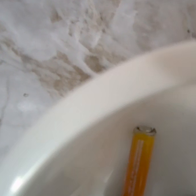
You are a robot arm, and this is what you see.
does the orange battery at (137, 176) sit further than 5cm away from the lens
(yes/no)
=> Yes.
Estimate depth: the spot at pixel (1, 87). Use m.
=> ~0.112m.
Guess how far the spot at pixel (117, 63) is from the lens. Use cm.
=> ~9.4cm.
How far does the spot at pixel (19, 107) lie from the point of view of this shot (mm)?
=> ~110mm.
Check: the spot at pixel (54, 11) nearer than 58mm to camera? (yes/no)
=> No.
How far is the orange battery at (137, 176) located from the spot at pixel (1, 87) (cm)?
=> ~7.9cm.
